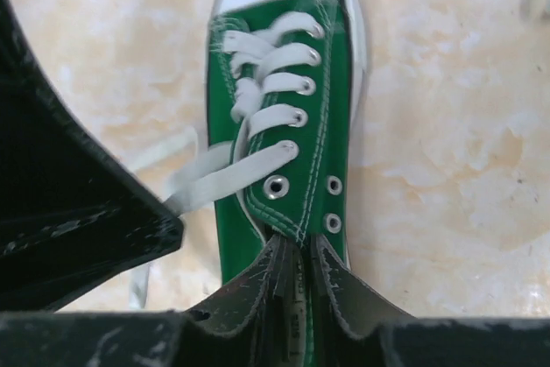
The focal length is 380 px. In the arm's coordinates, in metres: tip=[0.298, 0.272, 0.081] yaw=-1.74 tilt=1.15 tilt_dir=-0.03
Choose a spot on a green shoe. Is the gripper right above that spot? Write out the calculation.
Green shoe: pixel (286, 37)
Spot straight below the gripper: (299, 241)
Gap right in the image ≈ -0.009 m
Gap up in the image ≈ 0.098 m
Image right, in the arm's axes = (cos(yaw), sin(yaw)) = (cos(-1.74), sin(-1.74)) = (-0.168, -0.986)
Image up, in the arm's axes = (-sin(yaw), cos(yaw)) = (0.986, -0.168)
Move = gap right × image right + gap up × image up = -0.009 × (-0.168, -0.986) + 0.098 × (0.986, -0.168) = (0.098, -0.008) m
Goal = tip + move = (0.298, 0.272) + (0.098, -0.008) = (0.396, 0.264) m
Length of the move = √(0.098² + (-0.008)²) = 0.098 m
Lined up (within 0.02 m)? 0.098 ≥ 0.02, so no
